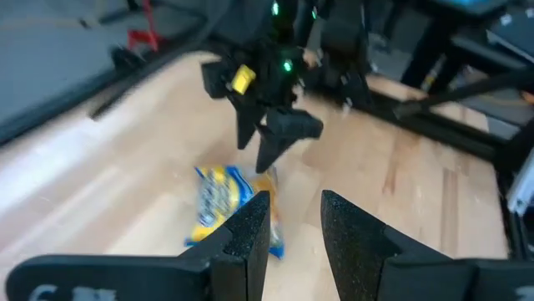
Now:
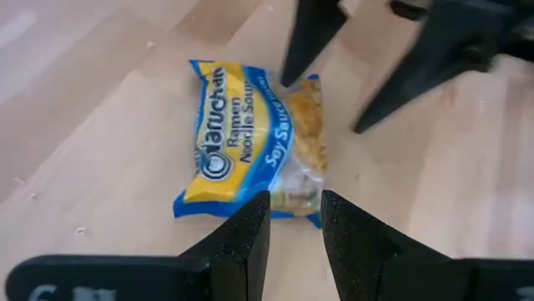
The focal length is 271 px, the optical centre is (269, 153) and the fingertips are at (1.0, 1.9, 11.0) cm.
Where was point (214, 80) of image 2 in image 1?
[208, 176]
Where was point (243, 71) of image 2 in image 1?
[224, 169]
